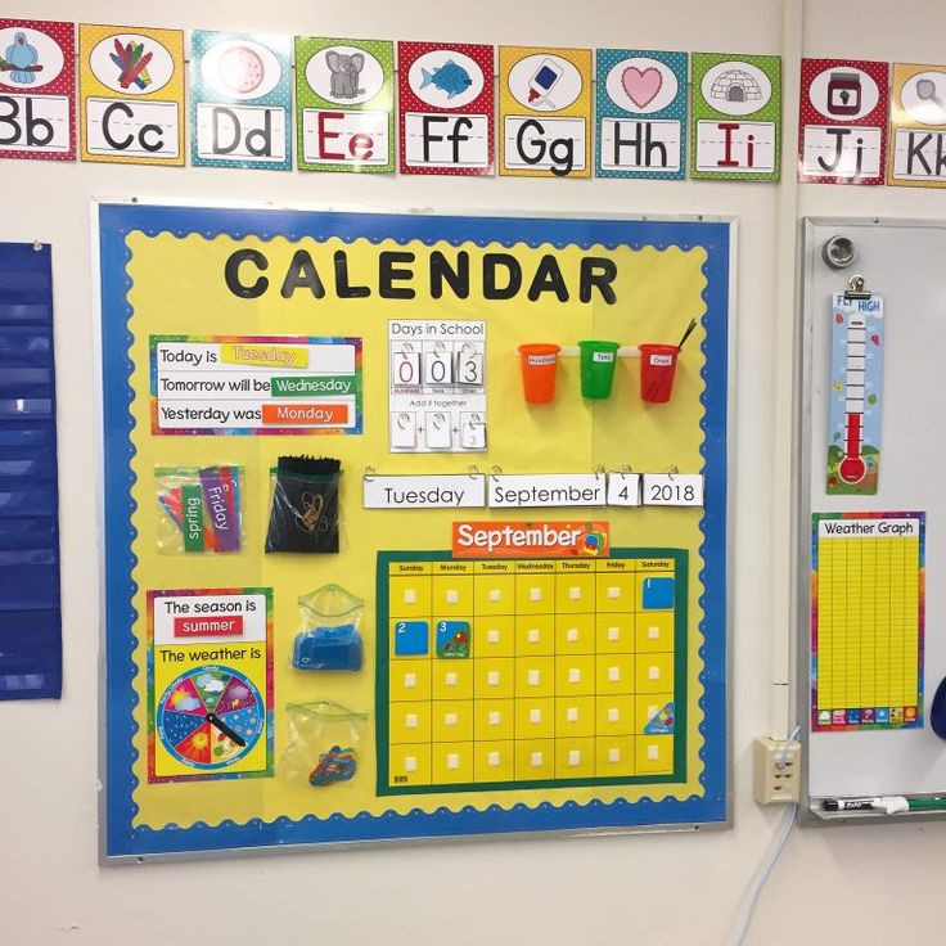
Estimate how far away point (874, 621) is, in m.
1.502
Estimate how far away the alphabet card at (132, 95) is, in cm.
135.7
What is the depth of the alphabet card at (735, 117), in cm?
145.9
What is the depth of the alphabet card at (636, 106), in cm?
144.3
